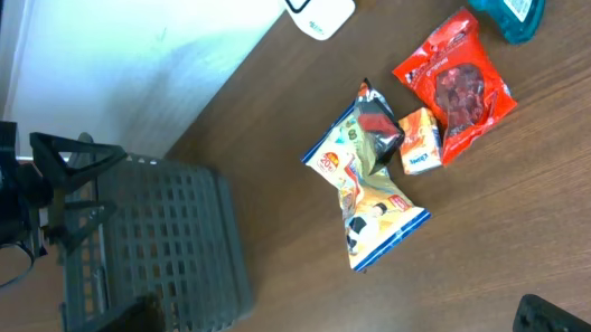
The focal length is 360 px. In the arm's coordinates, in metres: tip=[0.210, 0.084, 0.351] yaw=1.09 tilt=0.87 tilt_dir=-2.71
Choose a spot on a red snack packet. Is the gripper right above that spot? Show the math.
Red snack packet: at (448, 73)
Spot straight below the gripper: (589, 232)
Error right in the image ≈ -0.127 m
Error up in the image ≈ 0.180 m
Image right, in the arm's axes = (cos(yaw), sin(yaw)) = (cos(1.09), sin(1.09)) = (0.462, 0.887)
Image up, in the arm's axes = (-sin(yaw), cos(yaw)) = (-0.887, 0.462)
Move = error right × image right + error up × image up = -0.127 × (0.462, 0.887) + 0.180 × (-0.887, 0.462) = (-0.218, -0.029) m
Goal = tip + move = (0.210, 0.084) + (-0.218, -0.029) = (-0.008, 0.055) m
Length of the move = √((-0.218)² + (-0.029)²) = 0.220 m
Lined up (within 0.02 m)? 0.220 ≥ 0.02, so no
